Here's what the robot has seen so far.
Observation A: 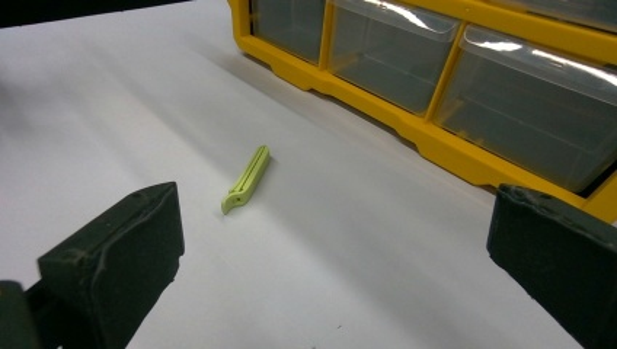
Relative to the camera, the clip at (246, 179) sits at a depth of 222 millimeters.
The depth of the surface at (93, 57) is 362 millimeters.
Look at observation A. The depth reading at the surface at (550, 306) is 73 millimeters.
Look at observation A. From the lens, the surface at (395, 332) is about 164 millimeters away.
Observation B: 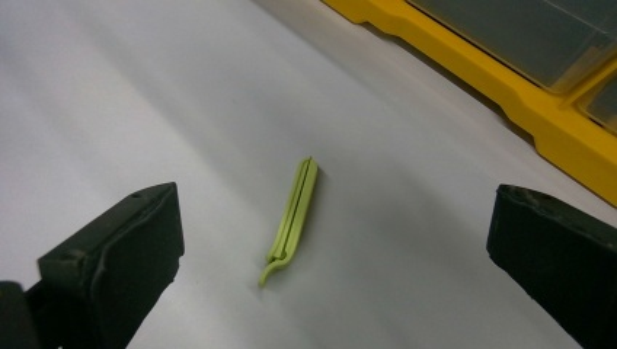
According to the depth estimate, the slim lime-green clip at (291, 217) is 150 millimeters from the camera.
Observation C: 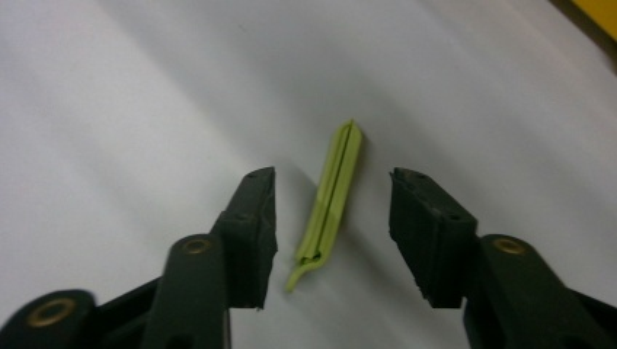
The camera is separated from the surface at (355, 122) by 131 millimeters.
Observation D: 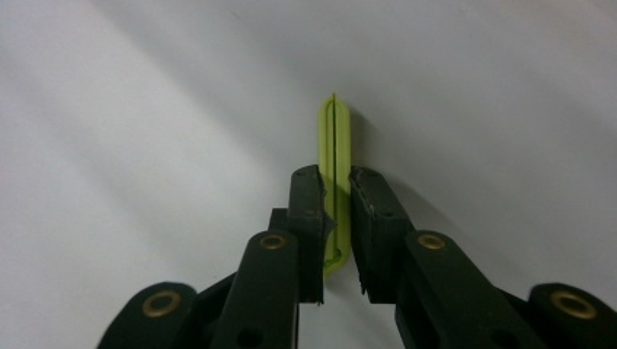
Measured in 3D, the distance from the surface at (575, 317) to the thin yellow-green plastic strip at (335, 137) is 63 millimeters.
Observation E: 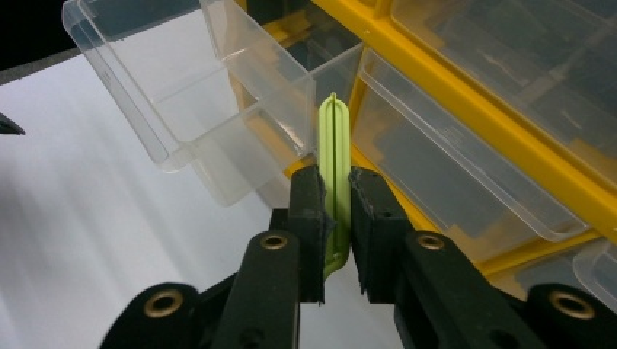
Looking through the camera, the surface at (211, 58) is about 247 millimeters away.
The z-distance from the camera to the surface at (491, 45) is 118 millimeters.
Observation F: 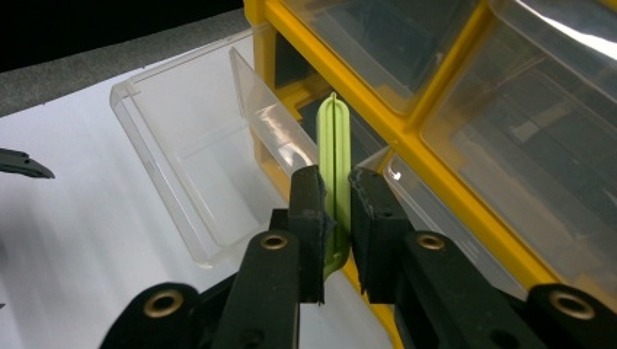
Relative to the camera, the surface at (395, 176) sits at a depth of 174 millimeters.
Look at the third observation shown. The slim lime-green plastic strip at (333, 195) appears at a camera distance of 115 millimeters.
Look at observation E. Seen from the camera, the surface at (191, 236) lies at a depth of 307 millimeters.
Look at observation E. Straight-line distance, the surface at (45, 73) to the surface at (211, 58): 291 millimeters.
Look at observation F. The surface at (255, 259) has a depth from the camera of 64 millimeters.
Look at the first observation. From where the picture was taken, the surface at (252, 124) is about 289 millimeters away.
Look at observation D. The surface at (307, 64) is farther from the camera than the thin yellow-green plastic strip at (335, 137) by 35 millimeters.
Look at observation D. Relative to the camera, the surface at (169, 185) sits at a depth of 122 millimeters.
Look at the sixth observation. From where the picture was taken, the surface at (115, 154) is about 372 millimeters away.
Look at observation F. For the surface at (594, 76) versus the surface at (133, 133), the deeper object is the surface at (133, 133).
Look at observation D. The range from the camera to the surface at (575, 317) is 53 millimeters.
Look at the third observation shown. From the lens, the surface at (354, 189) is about 127 millimeters away.
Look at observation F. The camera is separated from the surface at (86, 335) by 283 millimeters.
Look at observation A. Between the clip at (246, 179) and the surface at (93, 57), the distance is 283 millimeters.
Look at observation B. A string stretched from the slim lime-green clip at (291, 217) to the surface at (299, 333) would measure 52 millimeters.
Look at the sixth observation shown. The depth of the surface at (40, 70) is 1046 millimeters.
